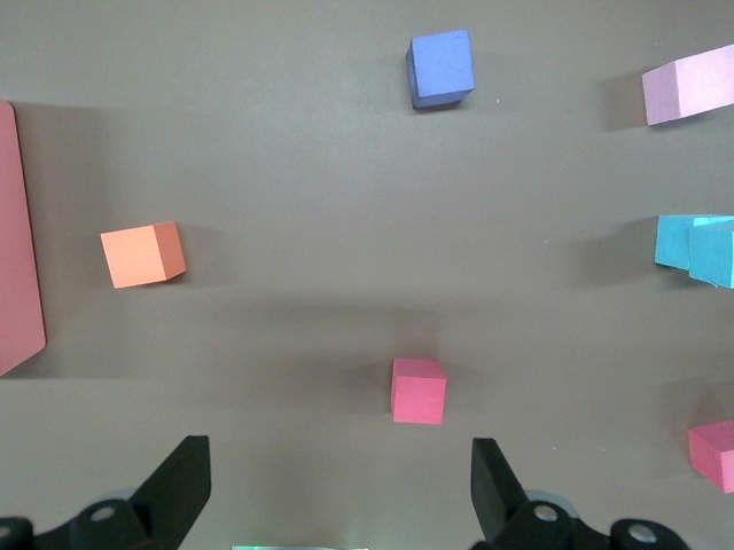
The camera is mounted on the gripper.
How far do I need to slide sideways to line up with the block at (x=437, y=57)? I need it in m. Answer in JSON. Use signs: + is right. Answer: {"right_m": 0.078}
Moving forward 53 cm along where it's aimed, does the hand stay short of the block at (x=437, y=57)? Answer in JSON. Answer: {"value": false}
